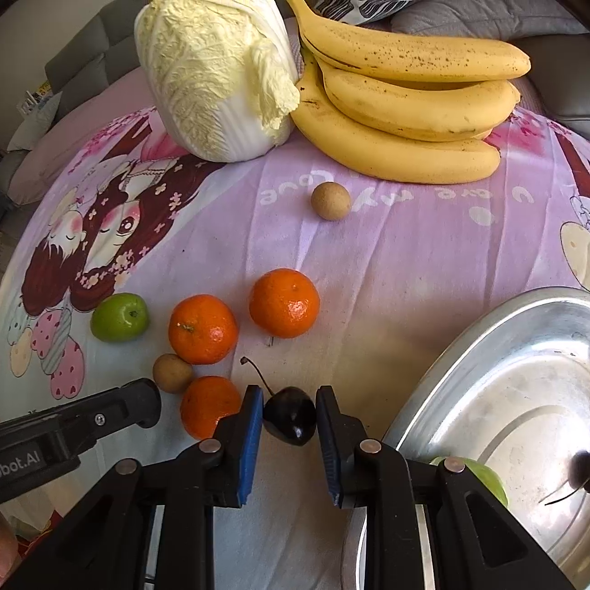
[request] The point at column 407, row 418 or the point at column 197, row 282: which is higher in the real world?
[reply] The point at column 407, row 418 is higher.
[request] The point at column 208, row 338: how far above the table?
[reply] Its height is 2.2cm.
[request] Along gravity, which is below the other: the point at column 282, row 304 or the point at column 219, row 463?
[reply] It's the point at column 282, row 304.
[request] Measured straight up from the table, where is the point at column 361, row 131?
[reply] It's 2.9cm up.
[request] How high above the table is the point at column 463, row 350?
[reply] Its height is 2.9cm.
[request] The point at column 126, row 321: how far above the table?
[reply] Its height is 1.8cm.
